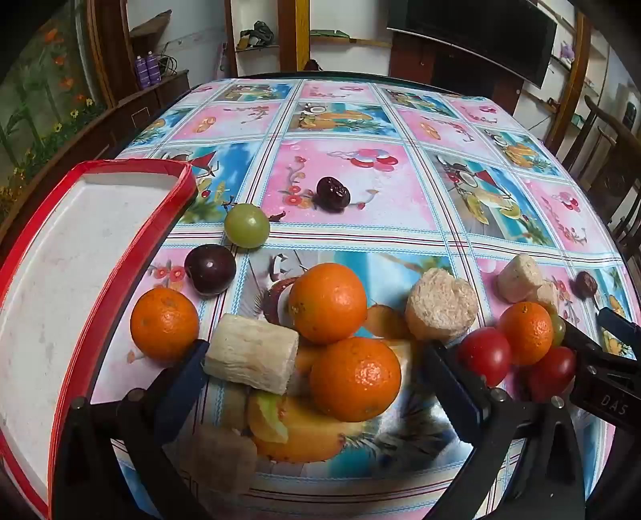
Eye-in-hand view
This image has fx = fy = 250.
Prompt: The green grape seen at (246, 225) to the dark plum seen at (209, 269), how far? Answer in a sentence.
Response: They're about 1.3 in apart.

Prompt: Quick check: the dark date wider than 0.5 in? Reply YES or NO.
Response: YES

Prompt: Give the depth of the green grape relative to the camera. Answer in a sentence.
Response: The depth is 5.1 in.

Prompt: depth check: the dark plum vs the dark date, which is farther
Answer in a sentence.
Response: The dark date is more distant.

